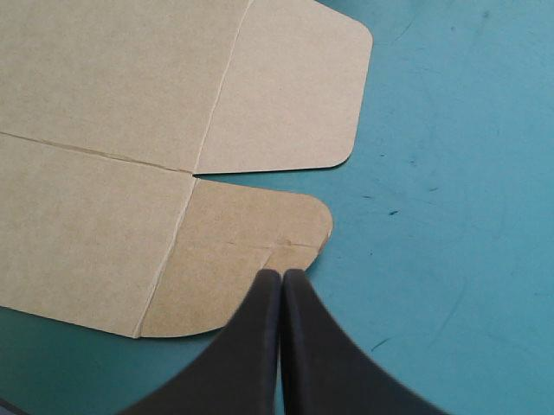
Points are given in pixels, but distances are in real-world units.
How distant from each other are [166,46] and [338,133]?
0.463 ft

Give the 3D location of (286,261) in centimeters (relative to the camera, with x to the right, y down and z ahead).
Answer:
(0.6, 4.2, 24.4)

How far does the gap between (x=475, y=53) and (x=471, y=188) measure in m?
0.121

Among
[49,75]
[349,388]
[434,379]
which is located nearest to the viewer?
[349,388]

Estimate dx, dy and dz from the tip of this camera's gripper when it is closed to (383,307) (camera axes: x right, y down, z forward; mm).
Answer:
(57, 34, 114)

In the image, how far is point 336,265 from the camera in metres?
0.245

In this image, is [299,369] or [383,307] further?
[383,307]

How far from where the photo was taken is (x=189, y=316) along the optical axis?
22.7 centimetres

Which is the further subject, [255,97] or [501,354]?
[255,97]

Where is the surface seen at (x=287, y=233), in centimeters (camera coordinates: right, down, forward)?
(0.7, 2.7, 25.2)

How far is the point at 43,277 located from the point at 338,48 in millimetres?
248

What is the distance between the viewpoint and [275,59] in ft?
1.032

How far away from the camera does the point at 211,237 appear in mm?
248

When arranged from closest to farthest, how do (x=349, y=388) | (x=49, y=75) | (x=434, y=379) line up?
(x=349, y=388) → (x=434, y=379) → (x=49, y=75)

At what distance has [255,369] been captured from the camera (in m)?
0.072

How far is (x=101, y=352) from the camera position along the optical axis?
8.62 inches

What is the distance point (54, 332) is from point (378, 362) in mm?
168

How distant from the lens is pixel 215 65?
0.308m

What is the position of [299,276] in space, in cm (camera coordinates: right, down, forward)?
(0.6, 2.3, 11.3)

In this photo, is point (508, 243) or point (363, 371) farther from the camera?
point (508, 243)

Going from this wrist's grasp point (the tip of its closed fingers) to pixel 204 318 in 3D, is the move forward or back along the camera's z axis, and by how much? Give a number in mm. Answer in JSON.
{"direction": "forward", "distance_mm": 105}

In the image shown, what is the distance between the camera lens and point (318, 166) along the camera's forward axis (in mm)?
274

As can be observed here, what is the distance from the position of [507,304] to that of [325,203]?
116mm

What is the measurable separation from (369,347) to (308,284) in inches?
5.47

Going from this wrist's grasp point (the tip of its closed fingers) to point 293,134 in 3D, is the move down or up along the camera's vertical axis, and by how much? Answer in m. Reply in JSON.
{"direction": "up", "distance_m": 0.068}

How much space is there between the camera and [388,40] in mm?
331

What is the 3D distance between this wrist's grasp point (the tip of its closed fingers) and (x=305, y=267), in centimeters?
12.1
